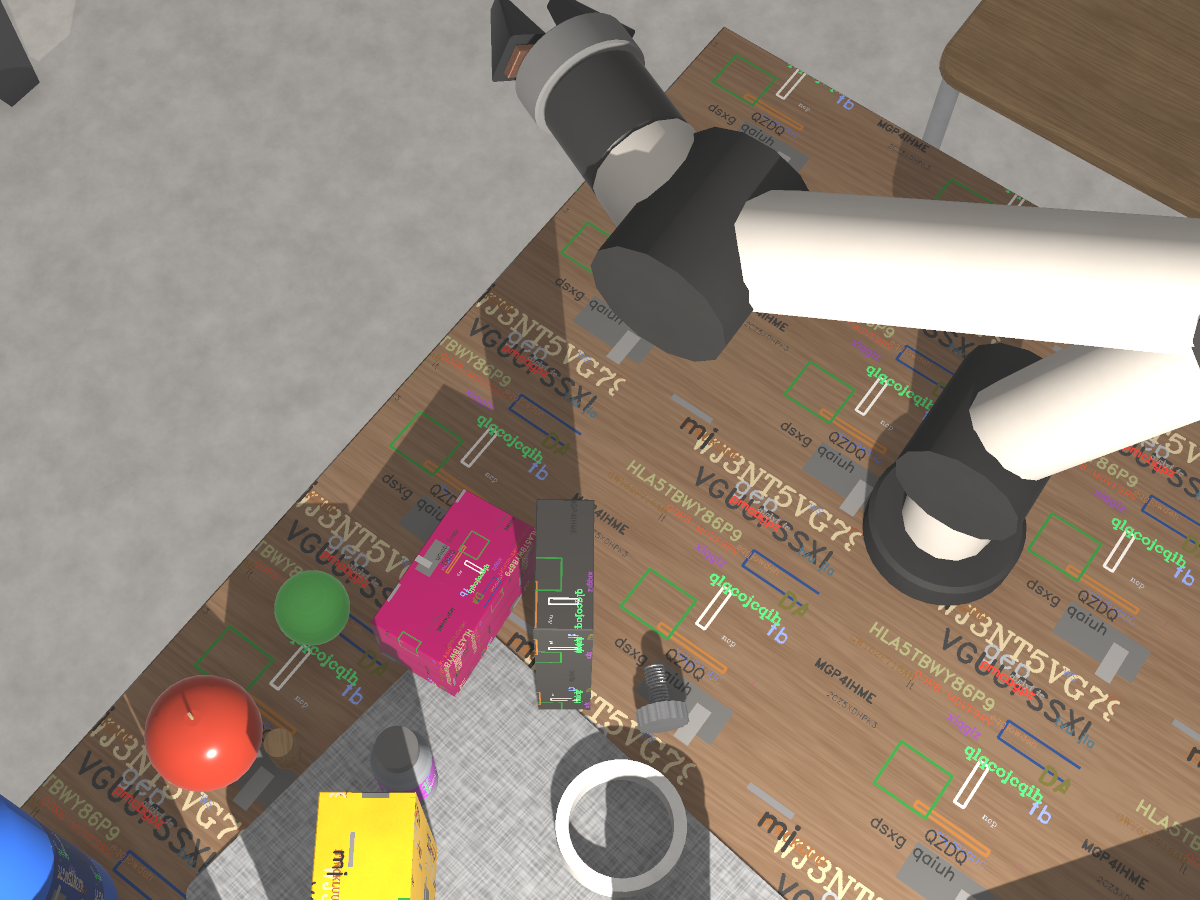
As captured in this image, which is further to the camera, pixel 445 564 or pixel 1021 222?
pixel 445 564

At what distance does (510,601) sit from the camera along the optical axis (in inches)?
46.74

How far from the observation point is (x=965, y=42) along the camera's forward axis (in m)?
2.066

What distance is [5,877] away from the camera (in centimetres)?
89.5

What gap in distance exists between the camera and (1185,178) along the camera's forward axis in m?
1.976

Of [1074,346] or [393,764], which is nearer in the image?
[1074,346]

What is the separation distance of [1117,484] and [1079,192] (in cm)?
137.7

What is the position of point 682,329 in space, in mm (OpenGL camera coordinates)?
(48, 71, -912)

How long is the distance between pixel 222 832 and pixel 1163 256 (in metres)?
0.759

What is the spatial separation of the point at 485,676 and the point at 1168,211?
5.748ft

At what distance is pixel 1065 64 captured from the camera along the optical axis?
2.052 metres

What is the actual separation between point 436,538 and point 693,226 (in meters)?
0.382

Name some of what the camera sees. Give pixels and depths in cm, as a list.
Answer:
- box [457, 592]: 113.9 cm

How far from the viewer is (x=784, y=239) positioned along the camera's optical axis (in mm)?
871

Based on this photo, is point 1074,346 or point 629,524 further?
point 629,524

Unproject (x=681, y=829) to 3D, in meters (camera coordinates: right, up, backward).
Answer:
(0.058, -0.272, -1.115)

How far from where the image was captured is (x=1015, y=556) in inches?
47.34

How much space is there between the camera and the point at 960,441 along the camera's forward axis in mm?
1044
